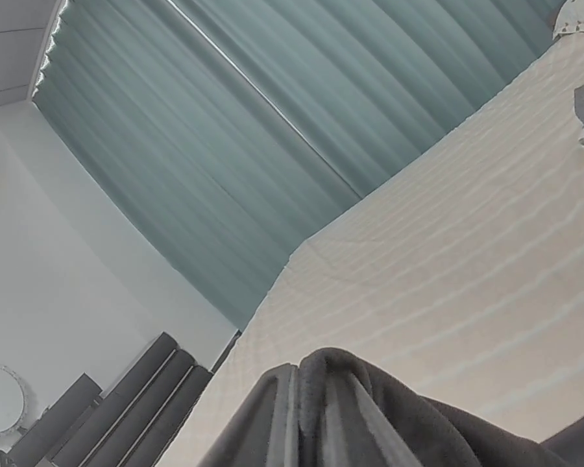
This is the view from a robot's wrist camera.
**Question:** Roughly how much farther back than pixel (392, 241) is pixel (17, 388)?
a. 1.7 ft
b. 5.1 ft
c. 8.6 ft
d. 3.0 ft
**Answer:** d

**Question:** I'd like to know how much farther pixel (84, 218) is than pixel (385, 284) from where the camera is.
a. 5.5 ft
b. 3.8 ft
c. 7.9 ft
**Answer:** a

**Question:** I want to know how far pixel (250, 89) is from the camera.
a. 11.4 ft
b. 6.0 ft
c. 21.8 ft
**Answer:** b

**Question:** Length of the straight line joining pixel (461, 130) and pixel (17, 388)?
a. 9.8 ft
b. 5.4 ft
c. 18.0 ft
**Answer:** a

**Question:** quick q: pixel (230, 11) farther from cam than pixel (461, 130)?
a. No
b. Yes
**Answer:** b

